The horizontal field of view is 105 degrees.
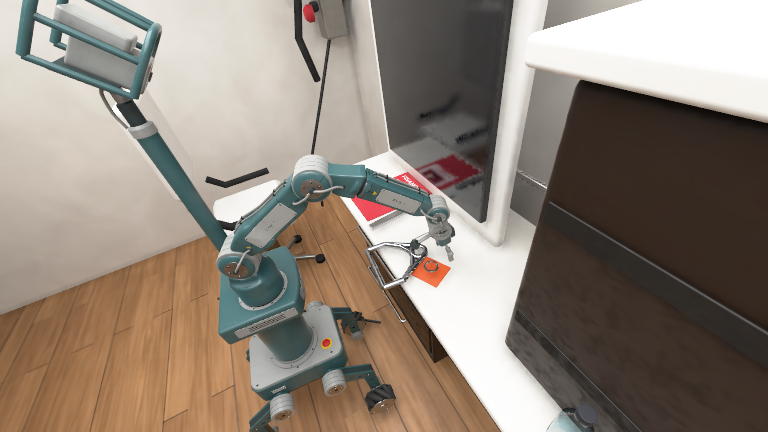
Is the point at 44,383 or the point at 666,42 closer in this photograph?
the point at 666,42

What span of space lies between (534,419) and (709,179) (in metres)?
0.620

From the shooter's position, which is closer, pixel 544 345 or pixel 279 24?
pixel 544 345

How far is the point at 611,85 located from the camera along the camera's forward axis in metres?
0.305

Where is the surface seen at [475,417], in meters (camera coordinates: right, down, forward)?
(0.419, 0.923, 1.363)

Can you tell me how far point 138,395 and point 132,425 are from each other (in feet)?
0.507

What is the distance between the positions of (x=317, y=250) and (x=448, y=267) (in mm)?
1501

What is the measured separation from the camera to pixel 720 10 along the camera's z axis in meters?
0.326

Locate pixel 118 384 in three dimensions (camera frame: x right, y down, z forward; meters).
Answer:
(-1.521, 0.965, 1.705)

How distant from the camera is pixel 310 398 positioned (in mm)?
1516

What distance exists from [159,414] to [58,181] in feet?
5.391

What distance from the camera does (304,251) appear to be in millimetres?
2316

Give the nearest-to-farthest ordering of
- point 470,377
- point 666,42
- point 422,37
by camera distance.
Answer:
point 666,42, point 470,377, point 422,37

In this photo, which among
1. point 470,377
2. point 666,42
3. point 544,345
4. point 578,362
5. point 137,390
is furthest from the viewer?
point 137,390

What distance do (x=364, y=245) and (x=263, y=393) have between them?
125.5cm

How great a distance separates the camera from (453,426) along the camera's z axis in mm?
1349

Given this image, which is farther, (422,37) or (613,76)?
(422,37)

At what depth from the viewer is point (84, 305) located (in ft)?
7.202

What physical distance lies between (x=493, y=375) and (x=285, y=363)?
32.46 inches

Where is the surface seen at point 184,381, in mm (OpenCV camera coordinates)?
(-1118, 927, 1668)

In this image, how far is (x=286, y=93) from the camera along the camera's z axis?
7.506 feet

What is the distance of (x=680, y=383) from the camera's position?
382 millimetres

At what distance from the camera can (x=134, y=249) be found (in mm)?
2413
